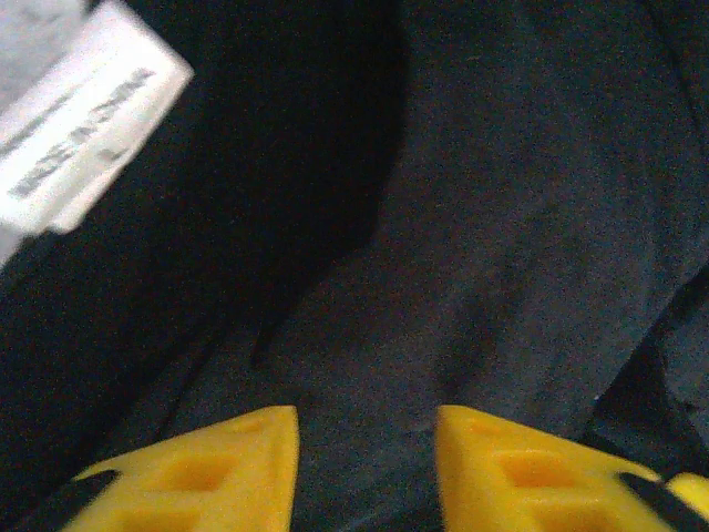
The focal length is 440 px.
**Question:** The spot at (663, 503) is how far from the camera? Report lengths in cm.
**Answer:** 5.5 centimeters

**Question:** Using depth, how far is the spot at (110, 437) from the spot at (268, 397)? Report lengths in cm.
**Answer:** 3.9 centimeters

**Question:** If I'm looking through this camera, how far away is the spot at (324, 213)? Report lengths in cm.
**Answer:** 11.2 centimeters

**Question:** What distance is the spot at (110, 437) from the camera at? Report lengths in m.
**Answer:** 0.103 meters

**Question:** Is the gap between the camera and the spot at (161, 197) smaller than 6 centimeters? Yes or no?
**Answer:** No

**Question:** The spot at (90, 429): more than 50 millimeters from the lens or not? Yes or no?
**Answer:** Yes

